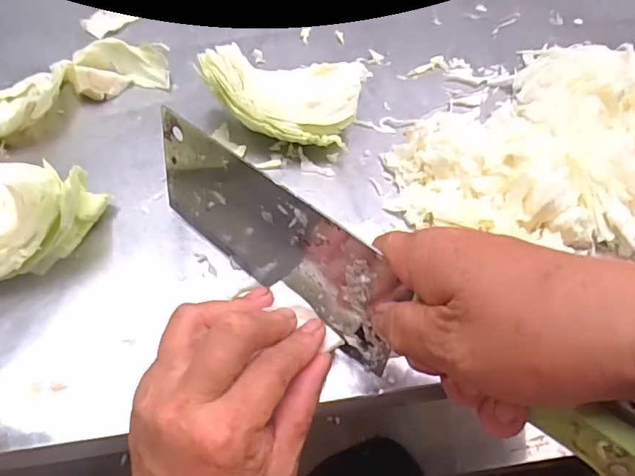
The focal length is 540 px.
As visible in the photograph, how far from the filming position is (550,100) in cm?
40.8

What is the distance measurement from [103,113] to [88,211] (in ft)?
0.441

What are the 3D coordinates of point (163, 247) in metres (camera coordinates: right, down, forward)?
(-0.101, 0.006, 0.347)

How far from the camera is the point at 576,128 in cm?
38.8

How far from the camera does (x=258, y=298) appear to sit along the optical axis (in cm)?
28.3

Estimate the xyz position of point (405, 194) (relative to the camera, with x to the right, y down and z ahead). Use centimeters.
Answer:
(6.0, -3.0, 37.7)

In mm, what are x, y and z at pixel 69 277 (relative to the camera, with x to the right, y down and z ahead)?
(-157, 25, 332)

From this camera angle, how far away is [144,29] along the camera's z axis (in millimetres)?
517

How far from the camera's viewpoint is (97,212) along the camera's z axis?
35.1cm

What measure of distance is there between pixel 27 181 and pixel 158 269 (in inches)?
3.61

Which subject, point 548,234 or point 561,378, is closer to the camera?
point 561,378

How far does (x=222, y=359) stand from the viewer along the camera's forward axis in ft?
0.760

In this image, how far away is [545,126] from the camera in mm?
392

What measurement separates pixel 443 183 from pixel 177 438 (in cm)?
24.0

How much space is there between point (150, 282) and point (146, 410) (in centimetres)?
10.8

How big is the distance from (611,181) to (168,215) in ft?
0.954

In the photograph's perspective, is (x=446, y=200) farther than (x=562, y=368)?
Yes

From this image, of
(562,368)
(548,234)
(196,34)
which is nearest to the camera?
(562,368)

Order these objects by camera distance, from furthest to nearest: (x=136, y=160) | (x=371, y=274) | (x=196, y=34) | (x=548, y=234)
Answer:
1. (x=196, y=34)
2. (x=136, y=160)
3. (x=548, y=234)
4. (x=371, y=274)

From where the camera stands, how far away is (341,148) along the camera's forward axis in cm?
39.4

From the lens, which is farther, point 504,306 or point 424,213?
point 424,213

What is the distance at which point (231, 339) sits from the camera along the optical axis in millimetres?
234

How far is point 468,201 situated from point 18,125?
33.5 centimetres
